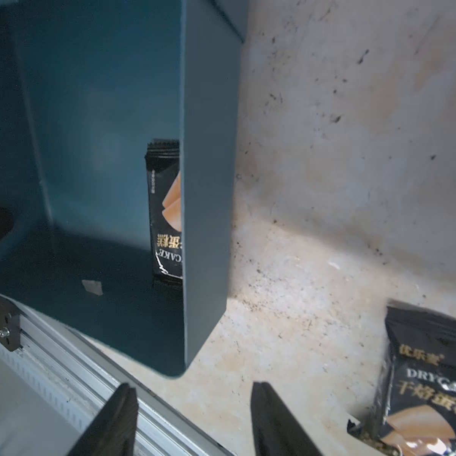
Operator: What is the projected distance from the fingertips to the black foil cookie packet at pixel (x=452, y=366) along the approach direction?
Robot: ~2.0 centimeters.
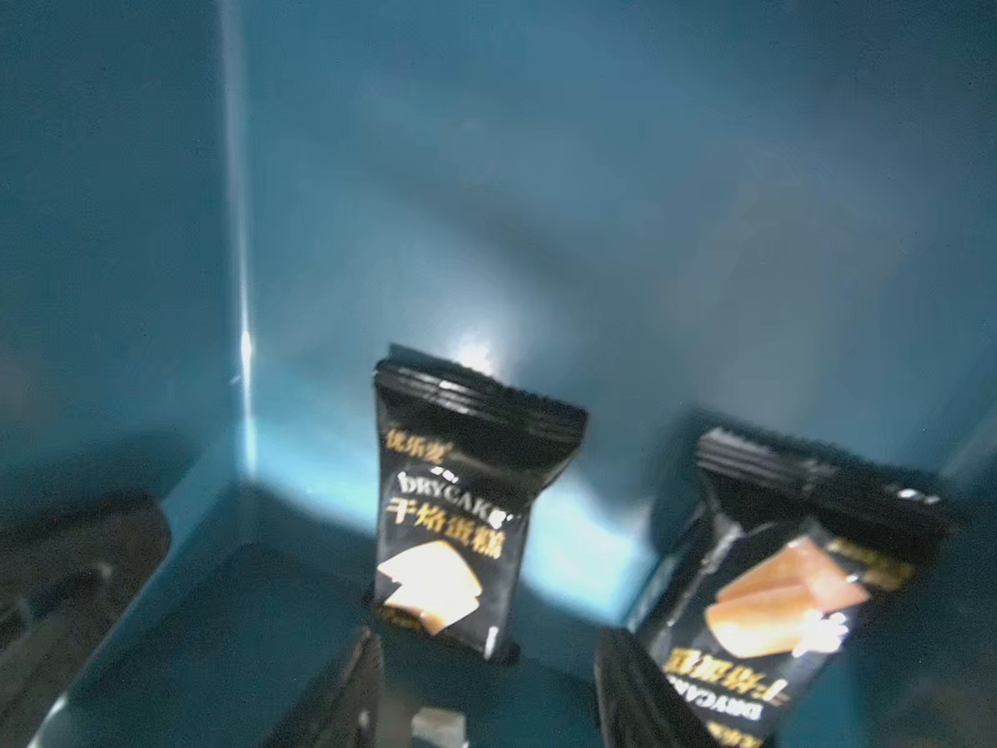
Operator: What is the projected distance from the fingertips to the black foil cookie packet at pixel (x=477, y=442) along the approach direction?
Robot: ~2.7 centimeters.
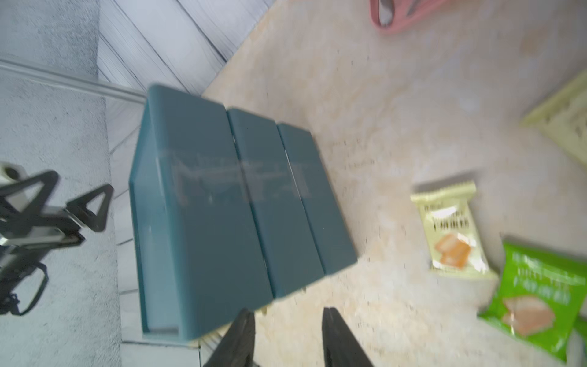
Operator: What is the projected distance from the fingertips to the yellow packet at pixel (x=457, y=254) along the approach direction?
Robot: ~9.0 centimeters.
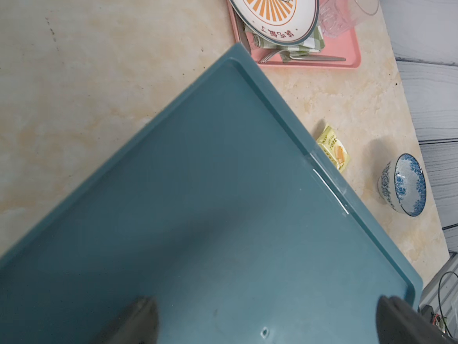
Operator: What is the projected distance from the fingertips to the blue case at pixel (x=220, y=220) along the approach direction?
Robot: ~2.8 centimeters.
